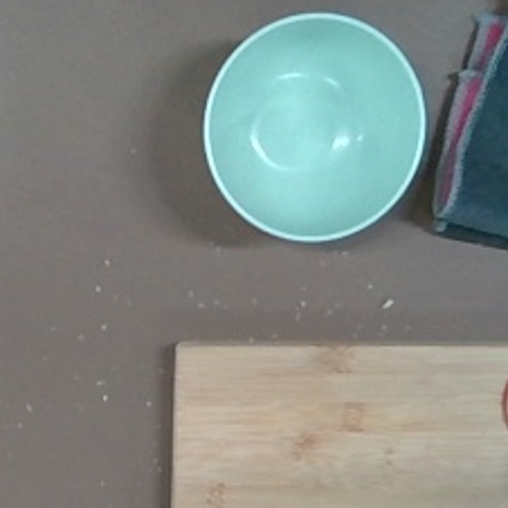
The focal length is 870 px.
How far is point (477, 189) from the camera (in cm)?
50.3
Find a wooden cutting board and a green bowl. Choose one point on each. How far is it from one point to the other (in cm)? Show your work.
Wooden cutting board: pixel (354, 482), depth ≈ 54.1 cm
Green bowl: pixel (318, 104), depth ≈ 49.7 cm
Difference in the image plane ≈ 22.6 cm
Depth difference = 54.1 − 49.7 = 4.4 cm
Straight-line distance = √(difference in the image plane² + depth difference²) = √(22.6² + 4.4²) = 23.0 cm
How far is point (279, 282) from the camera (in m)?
0.532
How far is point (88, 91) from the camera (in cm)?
50.7
